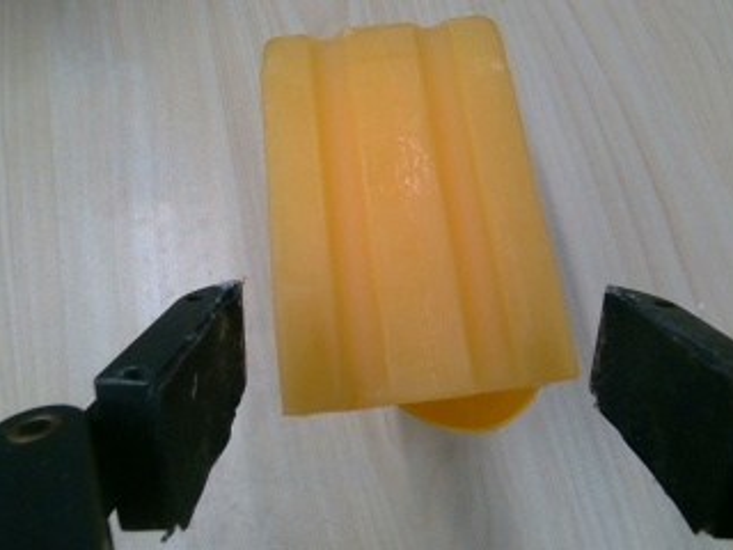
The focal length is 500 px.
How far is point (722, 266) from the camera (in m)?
0.210
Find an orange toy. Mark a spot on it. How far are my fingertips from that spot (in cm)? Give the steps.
Where the fingertips would meet: pixel (409, 313), depth: about 11.2 cm
Orange toy: pixel (413, 216), depth: about 12.6 cm
Forward = object depth - fingertip depth = 12.6 - 11.2 = 1.4 cm
Right of the fingertips: about 0.2 cm
Down from the fingertips: about -2.3 cm
Distance = sqrt(forward^2 + right^2 + down^2) = sqrt(1.4^2 + 0.2^2 + (-2.3)^2) = 2.7 cm
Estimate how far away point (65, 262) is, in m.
0.218
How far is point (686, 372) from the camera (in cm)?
7.3
